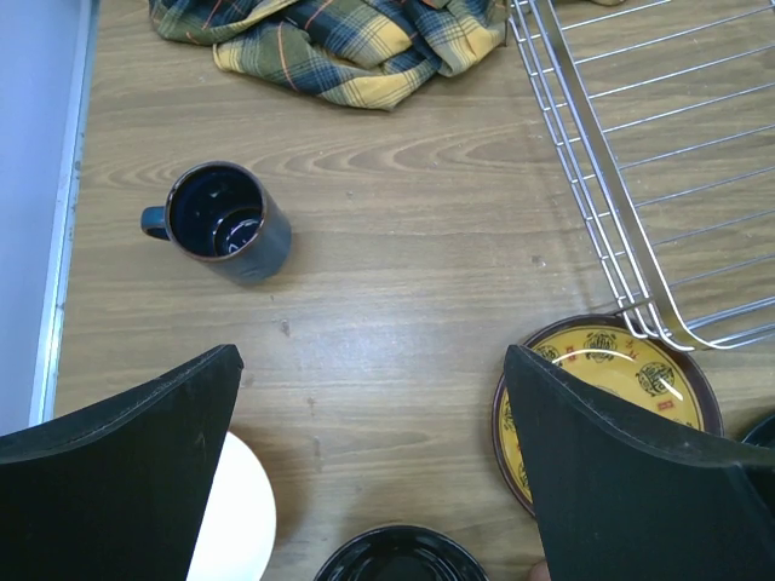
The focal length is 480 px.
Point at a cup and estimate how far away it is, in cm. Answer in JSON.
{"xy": [219, 214], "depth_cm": 33.5}
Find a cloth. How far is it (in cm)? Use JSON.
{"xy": [356, 53], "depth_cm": 36.7}
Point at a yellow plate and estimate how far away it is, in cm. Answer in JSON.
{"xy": [658, 378], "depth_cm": 32.8}
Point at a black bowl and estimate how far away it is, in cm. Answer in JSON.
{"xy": [400, 551], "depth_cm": 29.5}
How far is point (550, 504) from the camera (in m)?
0.11
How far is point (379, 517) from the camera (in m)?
0.32
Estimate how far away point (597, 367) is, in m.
0.33
